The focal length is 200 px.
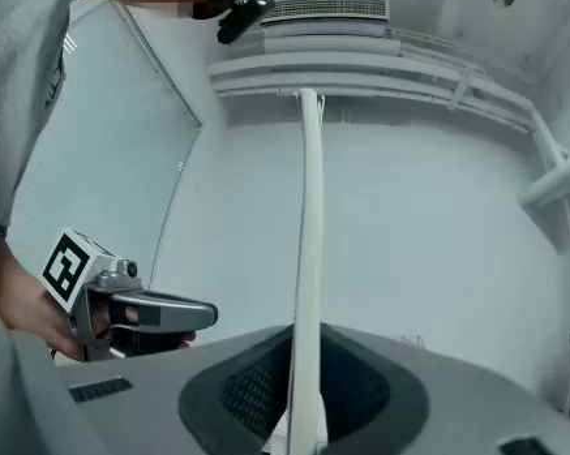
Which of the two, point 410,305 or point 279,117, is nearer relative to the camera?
point 410,305

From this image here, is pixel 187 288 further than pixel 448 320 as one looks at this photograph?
Yes

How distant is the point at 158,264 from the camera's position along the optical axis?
3.611ft

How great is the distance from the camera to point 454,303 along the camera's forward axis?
907mm

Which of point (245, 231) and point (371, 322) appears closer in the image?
point (371, 322)

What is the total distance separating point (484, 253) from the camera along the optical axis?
3.027 feet

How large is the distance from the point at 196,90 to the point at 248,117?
542mm

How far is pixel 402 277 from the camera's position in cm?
102.6

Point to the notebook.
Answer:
[308,227]

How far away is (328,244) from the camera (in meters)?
1.17

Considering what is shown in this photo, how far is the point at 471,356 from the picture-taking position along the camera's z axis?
0.78 metres

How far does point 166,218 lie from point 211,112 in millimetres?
889

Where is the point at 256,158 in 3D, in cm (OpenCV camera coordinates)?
(-22.6, -53.1, 147.3)

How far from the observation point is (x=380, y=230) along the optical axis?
3.703ft

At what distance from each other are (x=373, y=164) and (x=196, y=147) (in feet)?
4.15

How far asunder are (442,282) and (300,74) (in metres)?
1.67

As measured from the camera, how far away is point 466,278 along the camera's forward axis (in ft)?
3.03

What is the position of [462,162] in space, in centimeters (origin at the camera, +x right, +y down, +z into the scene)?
(132.1, -50.5, 110.0)
